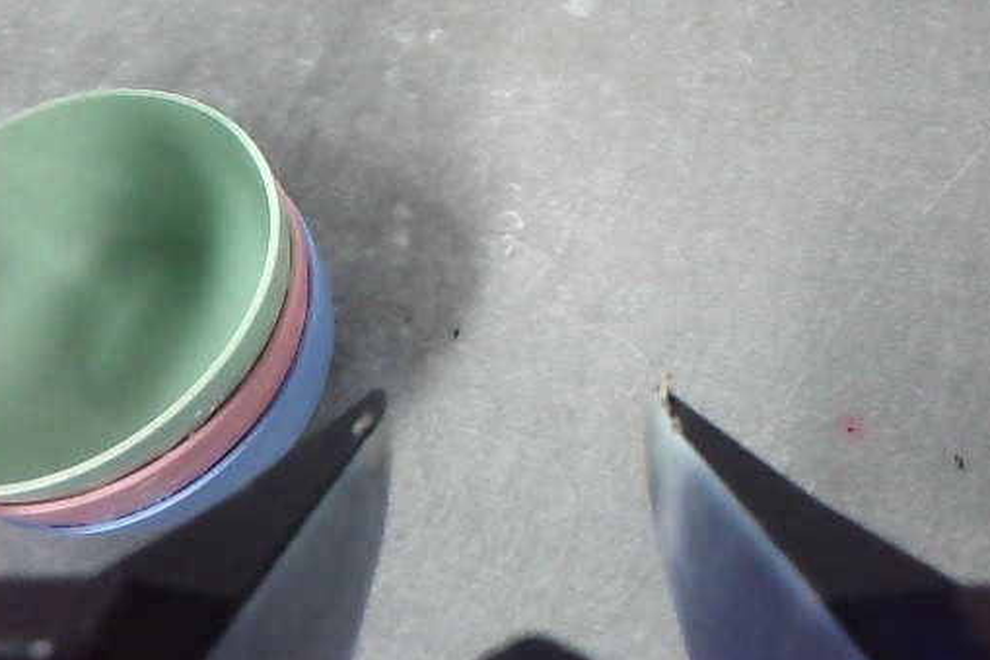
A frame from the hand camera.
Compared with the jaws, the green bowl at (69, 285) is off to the left.
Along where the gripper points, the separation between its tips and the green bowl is 22.2 centimeters.
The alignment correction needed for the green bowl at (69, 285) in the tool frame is 18.8 centimeters left and 7.7 centimeters down.
